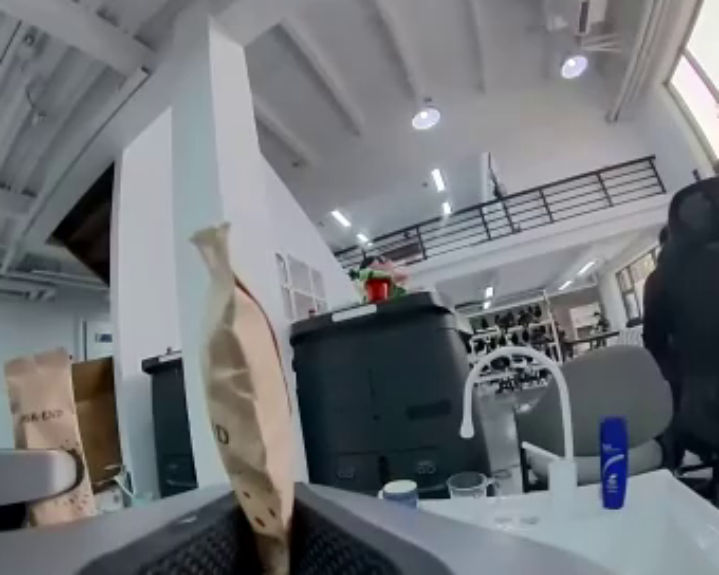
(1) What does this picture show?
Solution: A gripper holds a brown paper bag in a bright, high-ceilinged room with a large dark bin, a white faucet, a blue bottle and office chairs.
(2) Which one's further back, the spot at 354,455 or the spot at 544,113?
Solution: I think the spot at 544,113.
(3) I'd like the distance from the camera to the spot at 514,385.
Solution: The spot at 514,385 sits about 17.7 ft away.
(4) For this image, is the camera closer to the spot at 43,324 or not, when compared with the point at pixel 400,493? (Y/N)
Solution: N
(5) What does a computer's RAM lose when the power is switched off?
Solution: The data stored in it
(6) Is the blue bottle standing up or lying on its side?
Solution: The blue bottle is standing upright.
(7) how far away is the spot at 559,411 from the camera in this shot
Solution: That's 2.6 ft.
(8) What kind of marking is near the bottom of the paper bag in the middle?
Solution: Small dark spots
